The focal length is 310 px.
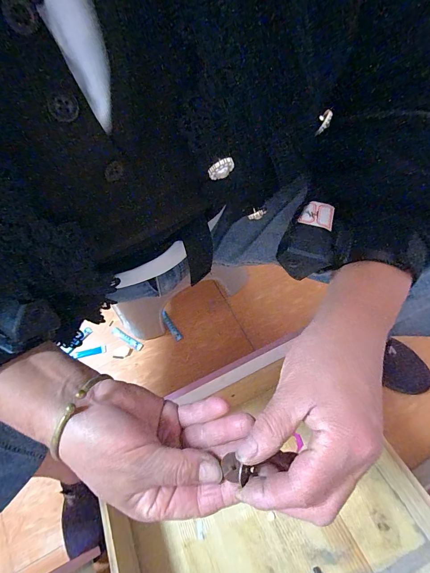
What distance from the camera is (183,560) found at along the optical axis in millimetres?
476

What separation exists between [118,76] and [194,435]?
335 mm

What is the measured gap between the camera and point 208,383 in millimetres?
506

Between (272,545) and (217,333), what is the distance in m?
0.373

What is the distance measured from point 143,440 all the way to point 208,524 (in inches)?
16.51

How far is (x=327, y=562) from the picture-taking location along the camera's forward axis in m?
0.451

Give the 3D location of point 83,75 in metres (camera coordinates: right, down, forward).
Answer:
(-0.057, -0.091, 0.133)

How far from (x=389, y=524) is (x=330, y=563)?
105 millimetres

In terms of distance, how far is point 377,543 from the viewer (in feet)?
1.485

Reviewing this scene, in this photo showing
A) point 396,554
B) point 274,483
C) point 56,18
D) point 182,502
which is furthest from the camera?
point 396,554

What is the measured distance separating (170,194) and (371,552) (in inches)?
22.50

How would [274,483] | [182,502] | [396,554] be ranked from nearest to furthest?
[274,483] < [182,502] < [396,554]

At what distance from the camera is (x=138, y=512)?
193 mm

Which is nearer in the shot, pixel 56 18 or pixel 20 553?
pixel 56 18

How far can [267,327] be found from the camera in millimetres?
684

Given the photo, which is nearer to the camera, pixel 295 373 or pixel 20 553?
pixel 295 373

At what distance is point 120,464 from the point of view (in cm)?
18.5

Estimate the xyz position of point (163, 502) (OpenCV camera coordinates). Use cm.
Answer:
(-3.3, 13.5, 19.4)

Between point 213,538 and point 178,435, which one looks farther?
point 213,538

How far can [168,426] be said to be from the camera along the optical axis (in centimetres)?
22.9

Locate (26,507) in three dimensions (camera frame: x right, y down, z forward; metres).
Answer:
(-0.349, 0.410, 0.574)

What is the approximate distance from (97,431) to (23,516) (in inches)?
22.96

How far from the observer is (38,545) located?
0.563 metres
